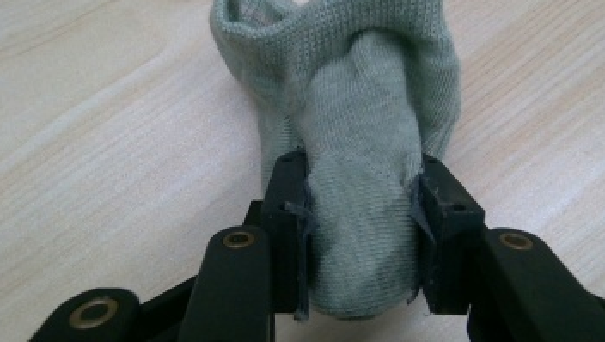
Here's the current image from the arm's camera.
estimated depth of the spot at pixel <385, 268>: 8.4 centimeters
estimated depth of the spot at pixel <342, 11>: 8.8 centimeters
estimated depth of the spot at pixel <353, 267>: 8.4 centimeters
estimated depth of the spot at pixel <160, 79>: 13.1 centimeters
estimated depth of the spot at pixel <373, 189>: 8.8 centimeters
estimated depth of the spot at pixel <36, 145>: 12.9 centimeters
